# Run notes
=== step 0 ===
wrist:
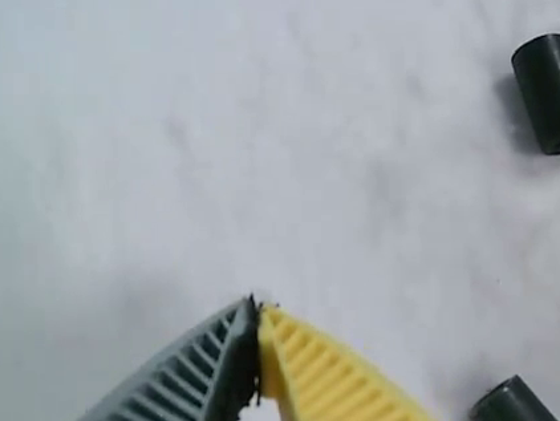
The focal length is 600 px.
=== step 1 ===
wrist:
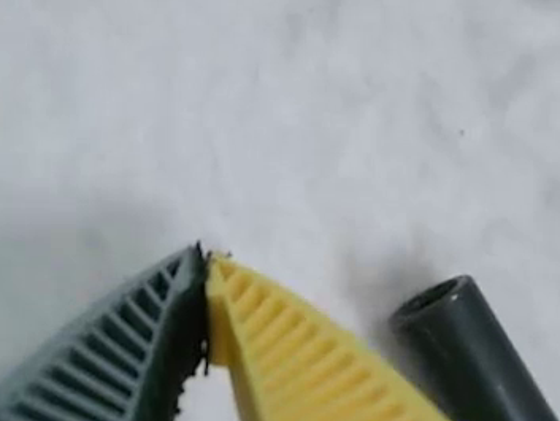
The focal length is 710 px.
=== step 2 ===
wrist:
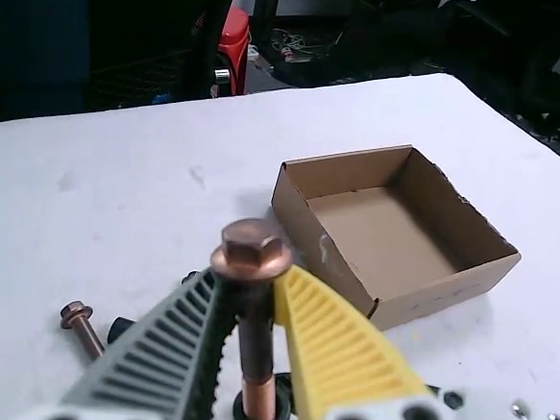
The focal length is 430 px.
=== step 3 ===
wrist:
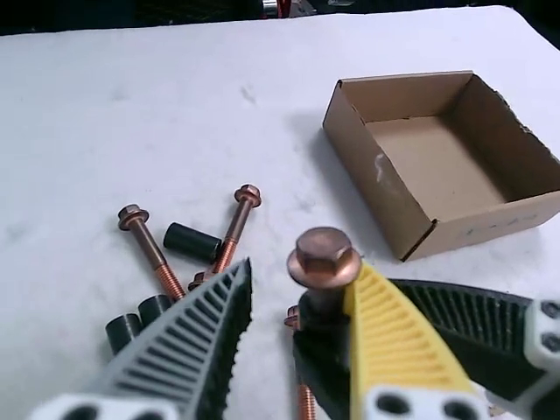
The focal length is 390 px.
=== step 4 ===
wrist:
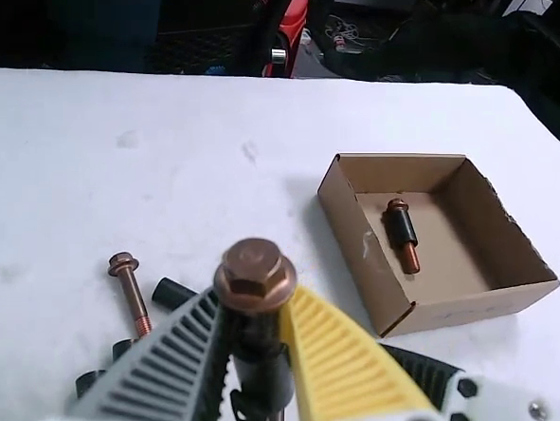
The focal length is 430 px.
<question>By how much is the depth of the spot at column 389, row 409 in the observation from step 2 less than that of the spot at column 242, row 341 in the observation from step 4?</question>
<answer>4.5cm</answer>
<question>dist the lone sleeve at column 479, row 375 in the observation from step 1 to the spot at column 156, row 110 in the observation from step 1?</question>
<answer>8.0cm</answer>
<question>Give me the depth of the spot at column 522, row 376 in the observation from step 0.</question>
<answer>16.8cm</answer>
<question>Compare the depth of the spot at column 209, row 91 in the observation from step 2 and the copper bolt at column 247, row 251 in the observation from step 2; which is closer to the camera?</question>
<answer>the copper bolt at column 247, row 251 in the observation from step 2</answer>
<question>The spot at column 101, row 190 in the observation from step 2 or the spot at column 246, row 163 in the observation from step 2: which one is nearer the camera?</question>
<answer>the spot at column 101, row 190 in the observation from step 2</answer>
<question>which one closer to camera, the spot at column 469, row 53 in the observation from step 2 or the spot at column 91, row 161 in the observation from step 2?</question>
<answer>the spot at column 91, row 161 in the observation from step 2</answer>
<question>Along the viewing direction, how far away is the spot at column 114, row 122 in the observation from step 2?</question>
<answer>44.9cm</answer>
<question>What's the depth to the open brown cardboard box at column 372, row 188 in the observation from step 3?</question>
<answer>30.2cm</answer>
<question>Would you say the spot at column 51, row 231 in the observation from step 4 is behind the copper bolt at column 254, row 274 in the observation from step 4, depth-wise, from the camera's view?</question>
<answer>yes</answer>
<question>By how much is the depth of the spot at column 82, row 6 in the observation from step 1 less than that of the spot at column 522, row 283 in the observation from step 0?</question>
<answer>3.1cm</answer>
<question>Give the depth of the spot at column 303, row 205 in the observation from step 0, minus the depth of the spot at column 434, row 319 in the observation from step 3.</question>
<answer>6.8cm</answer>
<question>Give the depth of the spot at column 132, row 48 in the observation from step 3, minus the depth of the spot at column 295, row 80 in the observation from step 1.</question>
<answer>22.8cm</answer>
